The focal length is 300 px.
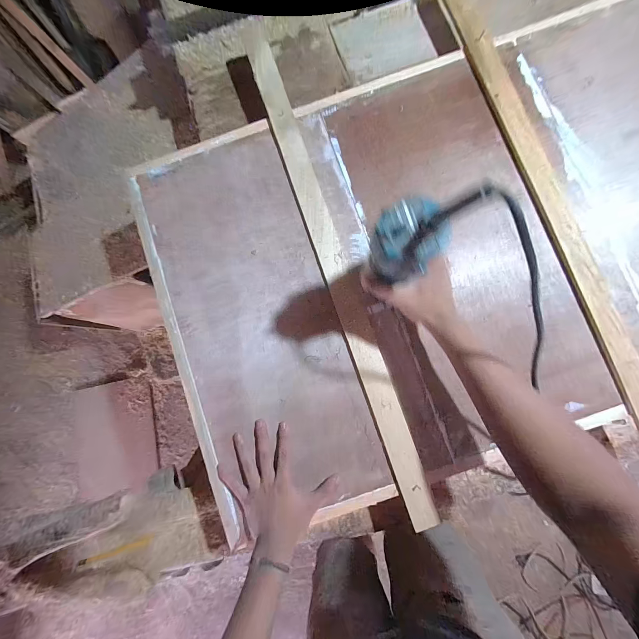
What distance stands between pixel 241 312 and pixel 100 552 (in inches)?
20.44

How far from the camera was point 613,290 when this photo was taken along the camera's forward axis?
47.0 centimetres

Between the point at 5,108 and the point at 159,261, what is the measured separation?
1453 mm

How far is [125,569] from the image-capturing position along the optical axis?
55.0 centimetres

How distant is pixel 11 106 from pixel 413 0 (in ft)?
5.315

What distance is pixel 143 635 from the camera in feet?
3.895

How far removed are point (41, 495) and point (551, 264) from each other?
1.922 meters

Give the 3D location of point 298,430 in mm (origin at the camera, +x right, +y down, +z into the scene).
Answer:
(-33, 174, 473)

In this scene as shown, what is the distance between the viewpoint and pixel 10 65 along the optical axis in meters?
1.292

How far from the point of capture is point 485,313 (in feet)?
1.579

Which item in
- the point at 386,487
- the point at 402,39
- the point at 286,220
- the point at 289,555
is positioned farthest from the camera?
the point at 402,39

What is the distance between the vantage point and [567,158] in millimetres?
497

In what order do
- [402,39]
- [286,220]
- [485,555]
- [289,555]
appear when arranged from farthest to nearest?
[485,555] > [402,39] > [286,220] > [289,555]

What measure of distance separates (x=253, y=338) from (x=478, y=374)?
331 millimetres

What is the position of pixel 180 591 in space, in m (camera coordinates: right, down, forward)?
(-0.552, 1.079, 1.187)

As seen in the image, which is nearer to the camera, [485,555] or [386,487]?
[386,487]

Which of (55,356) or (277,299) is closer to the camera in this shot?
(277,299)

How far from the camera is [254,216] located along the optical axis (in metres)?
0.522

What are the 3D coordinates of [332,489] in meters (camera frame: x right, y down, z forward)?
(0.020, 0.255, 0.451)

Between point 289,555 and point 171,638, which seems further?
point 171,638

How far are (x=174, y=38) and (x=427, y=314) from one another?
742mm

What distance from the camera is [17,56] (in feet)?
4.297

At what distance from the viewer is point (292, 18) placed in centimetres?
60.4
